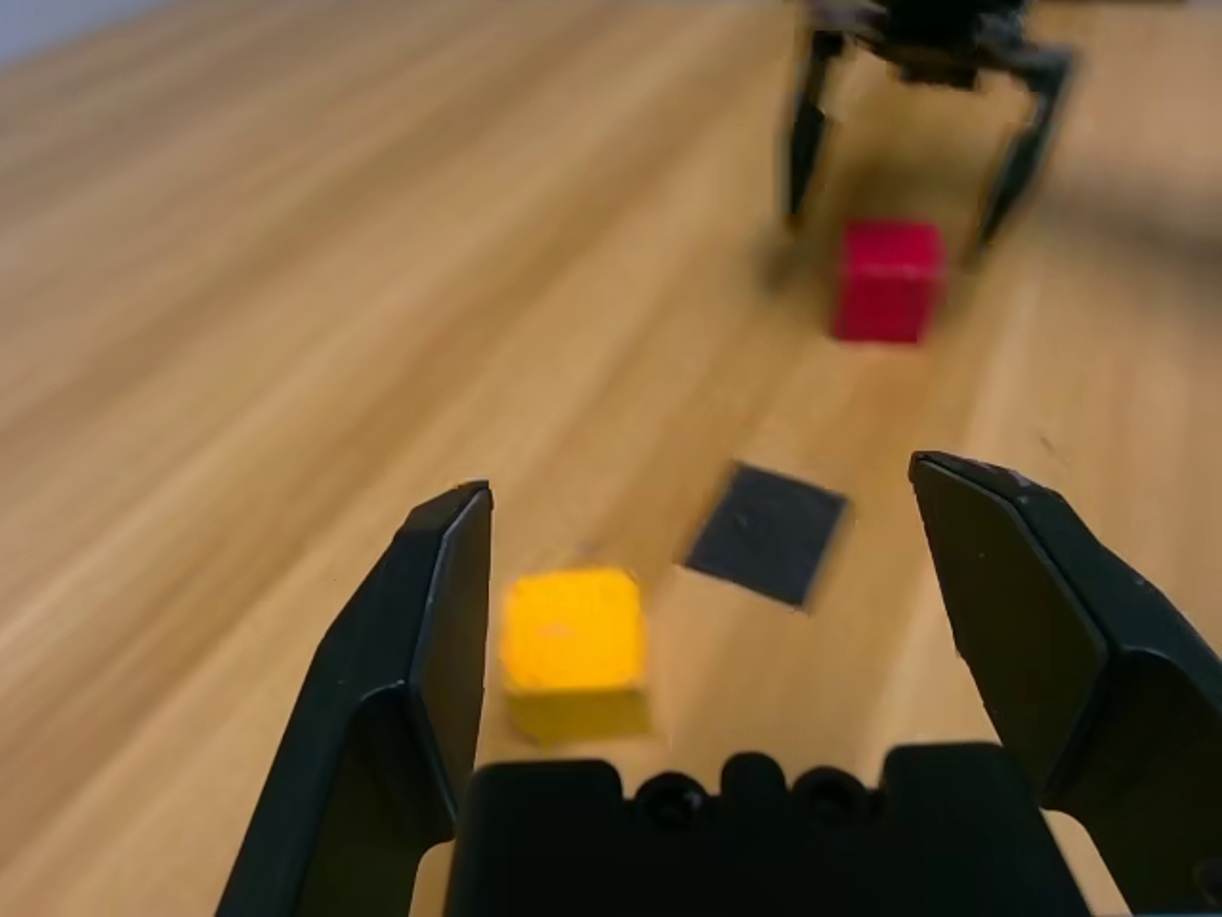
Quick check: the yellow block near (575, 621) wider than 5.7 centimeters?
Nope
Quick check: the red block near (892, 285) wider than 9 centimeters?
Nope
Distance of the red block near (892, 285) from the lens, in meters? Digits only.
0.324
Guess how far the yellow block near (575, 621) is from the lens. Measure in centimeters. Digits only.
22.1
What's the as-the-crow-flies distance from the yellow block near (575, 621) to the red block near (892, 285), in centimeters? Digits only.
20.7
